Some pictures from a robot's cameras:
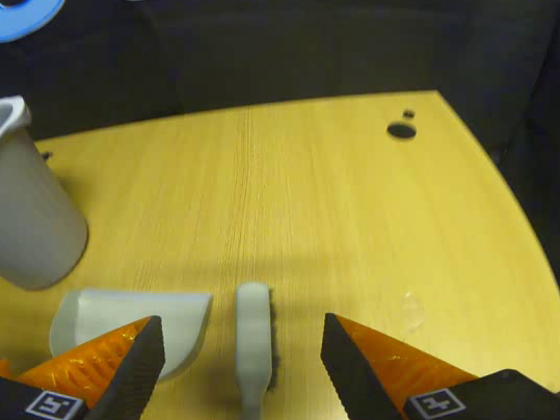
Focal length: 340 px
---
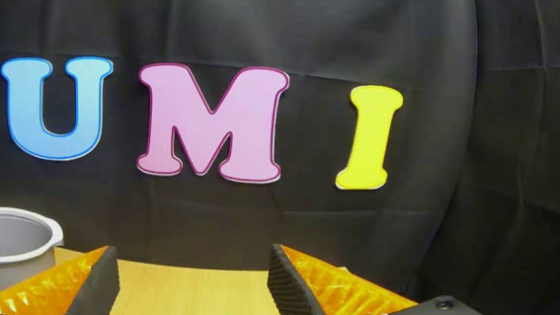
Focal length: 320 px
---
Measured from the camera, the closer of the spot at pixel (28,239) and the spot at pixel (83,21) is the spot at pixel (28,239).
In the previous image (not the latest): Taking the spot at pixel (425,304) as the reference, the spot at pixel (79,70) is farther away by 18.0 centimetres.
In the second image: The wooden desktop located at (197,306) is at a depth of 64.9 centimetres.
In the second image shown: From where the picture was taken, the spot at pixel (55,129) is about 64.3 centimetres away.
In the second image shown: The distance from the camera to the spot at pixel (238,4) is 68.5 centimetres.
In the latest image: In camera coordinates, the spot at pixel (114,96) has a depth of 66.6 centimetres.
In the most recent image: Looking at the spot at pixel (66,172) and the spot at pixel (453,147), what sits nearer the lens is the spot at pixel (66,172).
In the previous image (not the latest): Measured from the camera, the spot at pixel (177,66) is 58.2 centimetres away.
